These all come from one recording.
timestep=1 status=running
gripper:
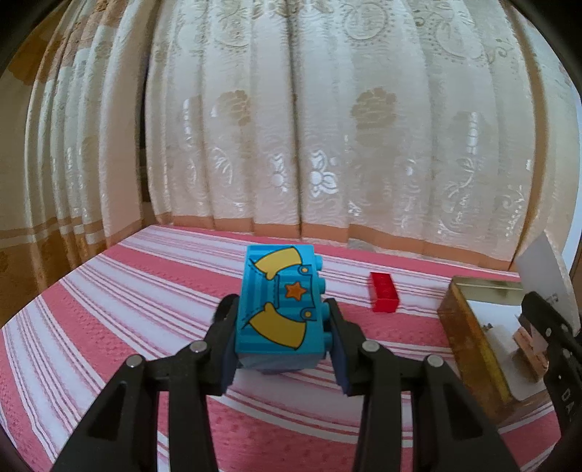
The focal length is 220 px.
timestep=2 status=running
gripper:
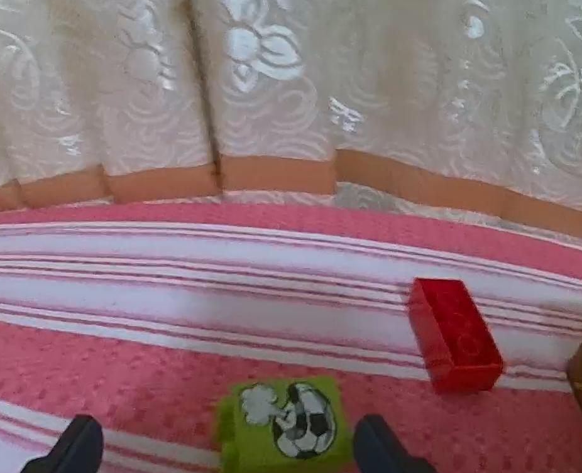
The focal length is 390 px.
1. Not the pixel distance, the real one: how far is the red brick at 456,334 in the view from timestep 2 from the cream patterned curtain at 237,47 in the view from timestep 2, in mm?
~214 mm
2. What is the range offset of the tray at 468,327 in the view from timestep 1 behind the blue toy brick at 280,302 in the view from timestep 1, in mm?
I'd say 58 mm.
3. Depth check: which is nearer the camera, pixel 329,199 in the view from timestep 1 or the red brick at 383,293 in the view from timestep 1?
The red brick at 383,293 in the view from timestep 1 is nearer.
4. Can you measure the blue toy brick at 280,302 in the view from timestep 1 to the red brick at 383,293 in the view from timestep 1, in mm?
Close to 199 mm.
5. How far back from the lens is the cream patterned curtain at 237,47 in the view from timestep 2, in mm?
The depth is 234 mm.
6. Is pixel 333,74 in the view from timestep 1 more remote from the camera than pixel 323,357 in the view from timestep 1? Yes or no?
Yes.
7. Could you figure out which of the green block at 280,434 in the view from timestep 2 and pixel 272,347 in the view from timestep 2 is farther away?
Pixel 272,347 in the view from timestep 2 is farther.
